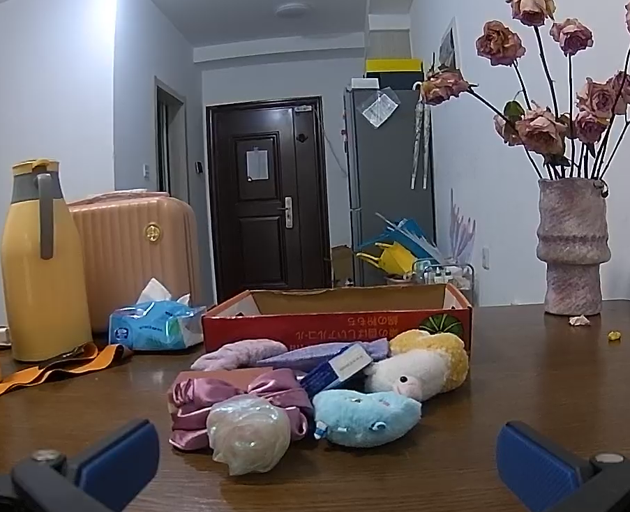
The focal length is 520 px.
From the look of it, the spot at x=482, y=147 is 220 cm from the camera.
The camera is separated from the spot at x=178, y=354 by 74 cm.
Taking depth into account, the spot at x=208, y=250 and the spot at x=550, y=208 are 463 cm apart.
Of the spot at x=493, y=252 and the spot at x=348, y=55, the more remote from the camera is the spot at x=348, y=55.
